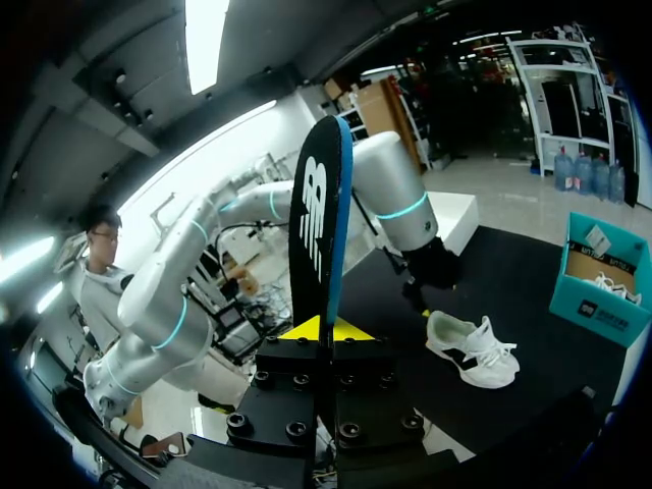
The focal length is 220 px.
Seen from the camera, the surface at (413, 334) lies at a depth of 0.56 meters.
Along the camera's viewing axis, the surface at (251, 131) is 4.12 meters out.
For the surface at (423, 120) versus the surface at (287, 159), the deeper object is the surface at (287, 159).
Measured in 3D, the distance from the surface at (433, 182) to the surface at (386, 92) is 1.62 meters.
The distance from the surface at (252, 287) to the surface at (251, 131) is 3.38 meters.
